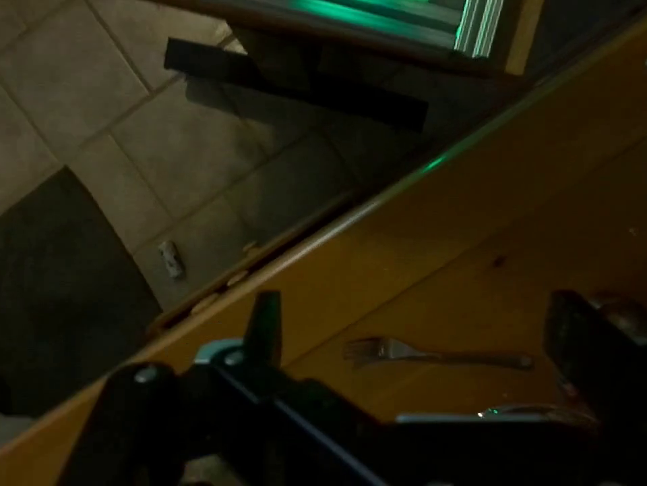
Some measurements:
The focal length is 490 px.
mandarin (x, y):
mandarin not visible
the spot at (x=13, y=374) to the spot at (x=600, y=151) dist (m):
1.56
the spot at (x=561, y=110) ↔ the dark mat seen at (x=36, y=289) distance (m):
1.47
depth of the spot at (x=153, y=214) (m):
1.44
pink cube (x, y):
not in frame
